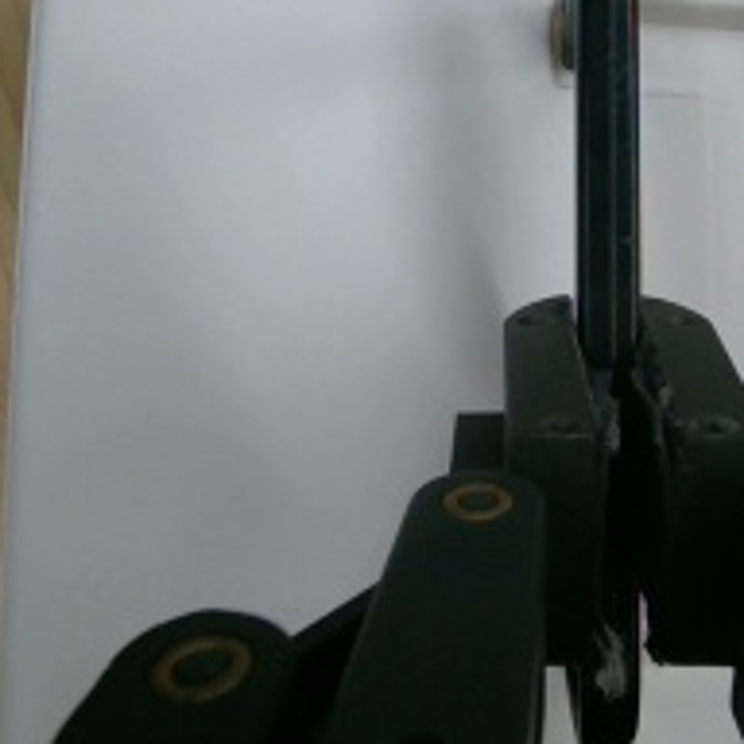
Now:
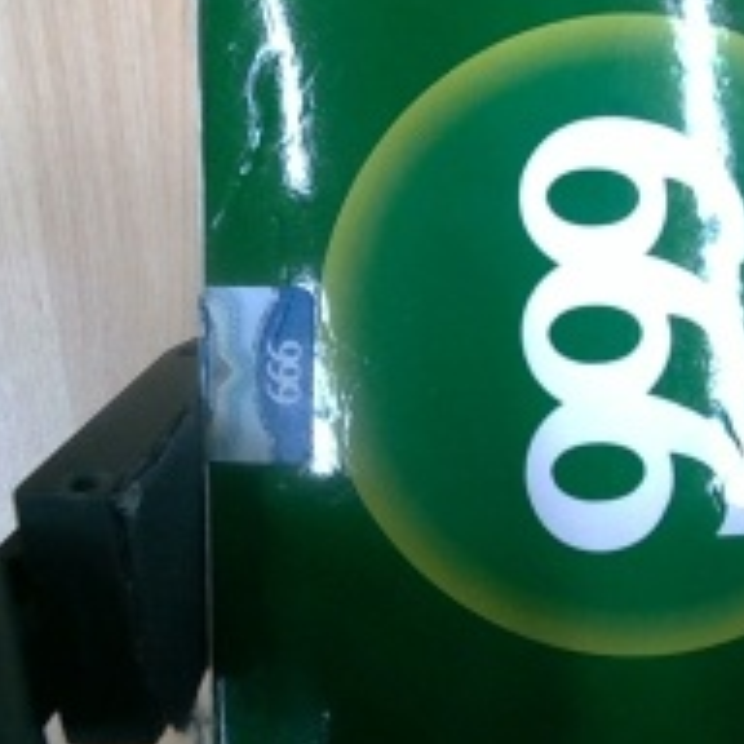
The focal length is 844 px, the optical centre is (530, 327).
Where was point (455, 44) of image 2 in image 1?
out of view
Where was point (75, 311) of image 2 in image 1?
out of view
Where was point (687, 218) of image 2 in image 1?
out of view
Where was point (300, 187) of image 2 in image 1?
out of view
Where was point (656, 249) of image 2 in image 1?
out of view
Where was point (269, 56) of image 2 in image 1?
out of view
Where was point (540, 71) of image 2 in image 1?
out of view
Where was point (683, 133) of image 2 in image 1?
out of view
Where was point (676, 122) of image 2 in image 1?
out of view
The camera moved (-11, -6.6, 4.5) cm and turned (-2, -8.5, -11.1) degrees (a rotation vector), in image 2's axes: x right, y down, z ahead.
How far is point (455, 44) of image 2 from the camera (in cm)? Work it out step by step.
Same point in image 1: out of view, so can't triangulate
Depth by eye ≈ 7.6 cm
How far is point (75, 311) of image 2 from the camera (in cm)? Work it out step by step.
Same point in image 1: out of view, so can't triangulate
Depth by eye ≈ 19.5 cm
